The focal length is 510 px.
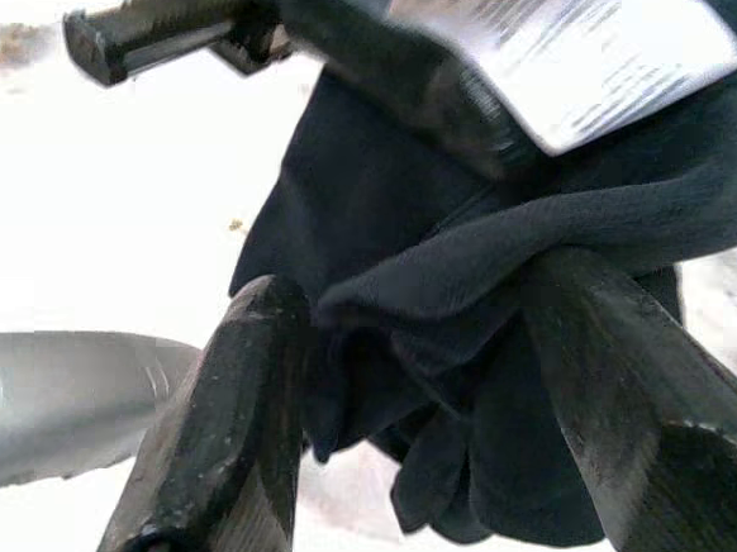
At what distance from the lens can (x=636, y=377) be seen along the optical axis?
0.061m

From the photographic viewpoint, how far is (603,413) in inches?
2.67

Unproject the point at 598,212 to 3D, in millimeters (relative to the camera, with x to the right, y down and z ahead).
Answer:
(40, -11, 89)

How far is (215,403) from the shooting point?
0.059 m

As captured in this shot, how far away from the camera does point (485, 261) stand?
0.297ft

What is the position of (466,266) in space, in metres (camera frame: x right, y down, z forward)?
(0.018, -0.002, 0.092)

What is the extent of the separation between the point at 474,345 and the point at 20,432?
28.6cm

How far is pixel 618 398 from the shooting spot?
2.53 inches

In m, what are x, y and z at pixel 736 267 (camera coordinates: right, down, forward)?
(0.638, -0.014, 0.897)

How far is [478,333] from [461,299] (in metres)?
0.013

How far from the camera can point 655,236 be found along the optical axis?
9.0 cm

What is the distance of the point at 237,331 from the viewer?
0.229 feet

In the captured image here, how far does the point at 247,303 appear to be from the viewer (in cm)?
8.0

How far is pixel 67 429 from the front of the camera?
302 mm

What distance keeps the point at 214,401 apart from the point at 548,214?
63 millimetres
